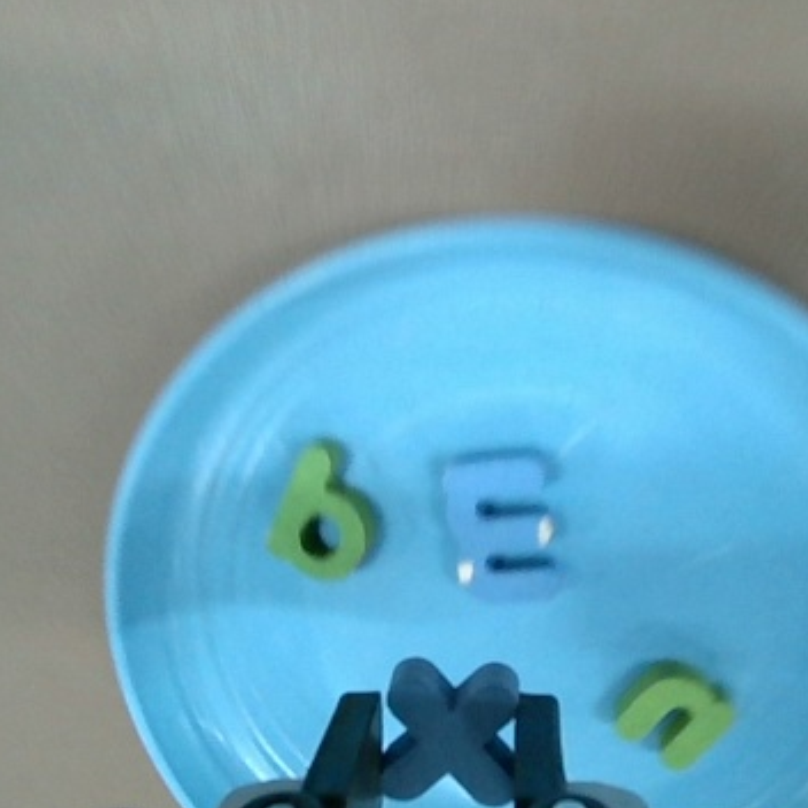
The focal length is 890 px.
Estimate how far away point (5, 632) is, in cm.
25.4
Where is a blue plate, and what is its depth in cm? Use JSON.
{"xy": [760, 533], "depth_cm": 20.7}
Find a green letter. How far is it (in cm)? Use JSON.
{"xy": [322, 533], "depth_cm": 22.5}
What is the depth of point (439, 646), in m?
0.23
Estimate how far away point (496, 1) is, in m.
0.19
